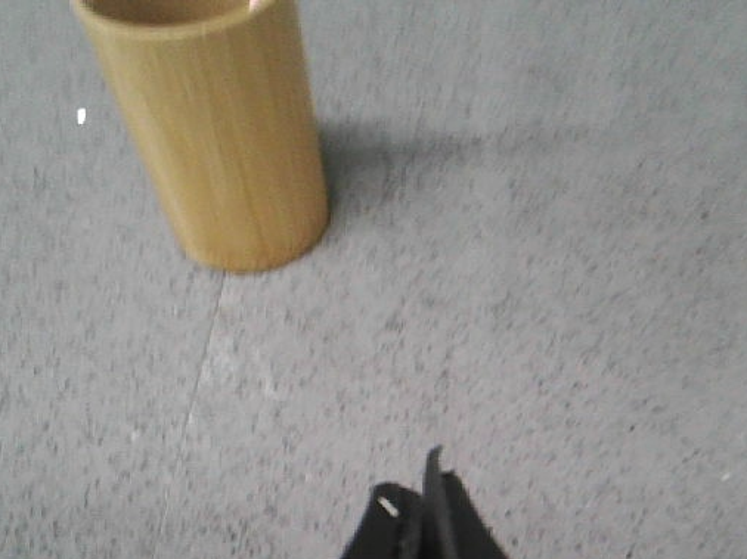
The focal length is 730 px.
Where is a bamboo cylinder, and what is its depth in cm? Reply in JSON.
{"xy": [205, 74], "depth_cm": 26.3}
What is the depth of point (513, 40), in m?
0.457
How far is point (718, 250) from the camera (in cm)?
35.2
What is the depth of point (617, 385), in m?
0.312
